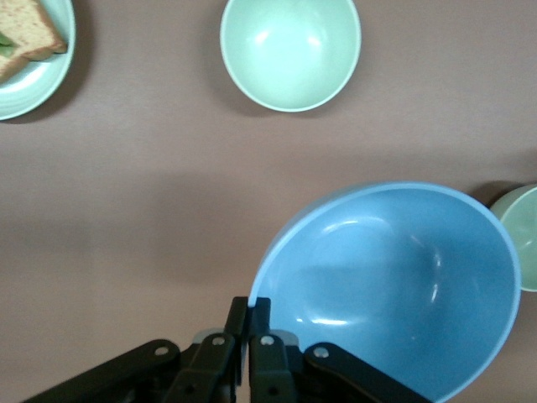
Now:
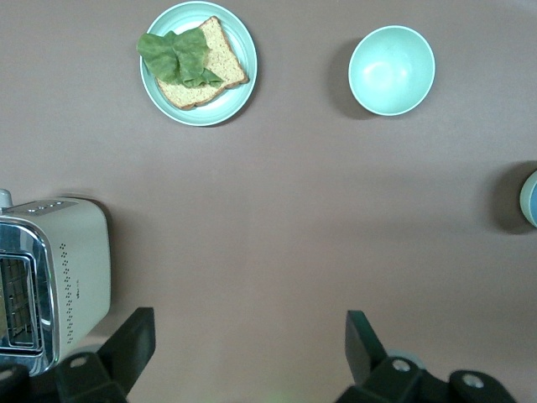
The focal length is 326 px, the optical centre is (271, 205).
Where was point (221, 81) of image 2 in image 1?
[14, 45]
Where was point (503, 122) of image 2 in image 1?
[460, 126]
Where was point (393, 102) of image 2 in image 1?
[302, 90]
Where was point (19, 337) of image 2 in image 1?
out of view
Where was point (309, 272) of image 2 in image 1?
[188, 341]
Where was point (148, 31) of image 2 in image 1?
out of view
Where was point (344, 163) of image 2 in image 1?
[233, 182]
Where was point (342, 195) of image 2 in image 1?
[232, 230]
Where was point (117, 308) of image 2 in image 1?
out of view
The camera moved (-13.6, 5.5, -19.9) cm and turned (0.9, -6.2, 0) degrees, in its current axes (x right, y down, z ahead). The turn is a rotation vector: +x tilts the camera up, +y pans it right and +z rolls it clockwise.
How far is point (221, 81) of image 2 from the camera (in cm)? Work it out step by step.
Match in image 1: (14, 45)
Lens distortion: small
Corrected for the turn = (14, 45) rotated by (-0.9, 6.2, 0) degrees = (68, 63)
Shift in x = 68 − 221 = -153 px
Pixels from centre = 68 − 271 = -203 px
Depth = (focal length × move right − pixels from centre × move ahead) ÷ shift = (326 × (-13.6) − (-203) × (-19.9)) ÷ (-153) = (-4433.6 − 4039.7) ÷ (-153) = -8473.3 ÷ (-153) = 55.4 cm
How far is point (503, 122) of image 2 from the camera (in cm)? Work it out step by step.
Match in image 1: (460, 126)
Lens distortion: small
Corrected for the turn = (460, 126) rotated by (-0.9, 6.2, 0) degrees = (510, 126)
Shift in x = 510 − 503 = 7 px, too small to triangulate
Depth by eye ≈ 56.8 cm
